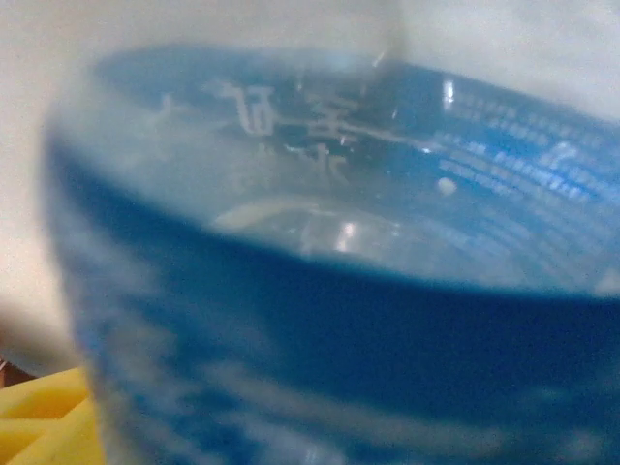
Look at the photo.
**Distance of point (34, 413) from the lens, in inches? A rough figure will do. Just the number.**
3

**Distance of point (41, 412) from the lens, in inches? A rough figure will do. Just the number.**
3

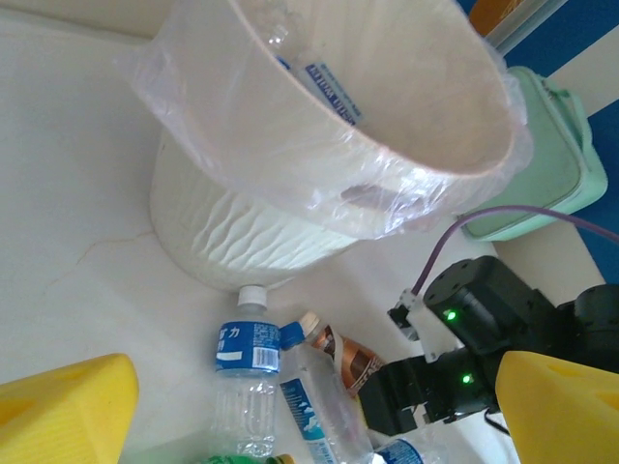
**Distance of point (443, 395) from the lens, in inches? A rough figure will do. Just the number.**
14

**Distance of point (359, 353) from the lens, in inches? A rough figure will do. Just the number.**
17

